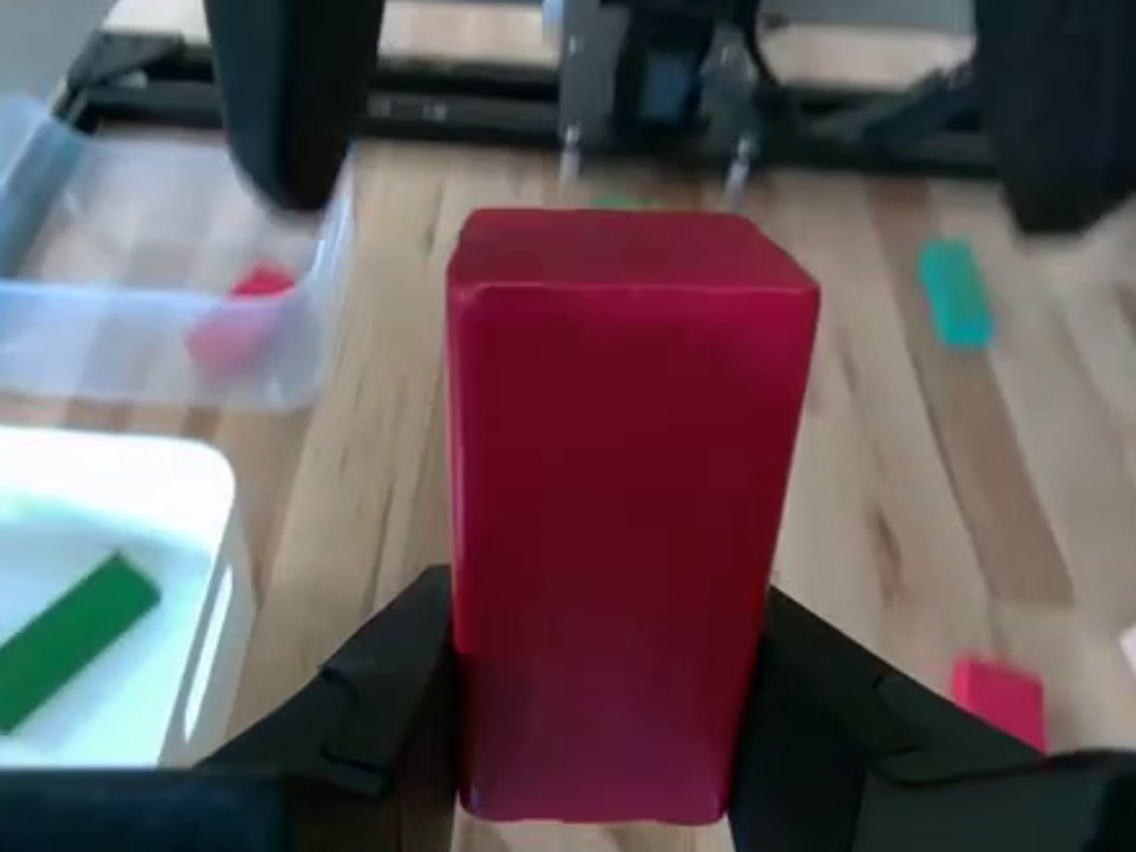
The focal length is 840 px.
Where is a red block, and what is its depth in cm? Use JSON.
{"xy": [631, 316], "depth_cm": 6.7}
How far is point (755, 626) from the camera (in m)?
0.08
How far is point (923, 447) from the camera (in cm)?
41.1
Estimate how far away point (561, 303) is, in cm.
6.6
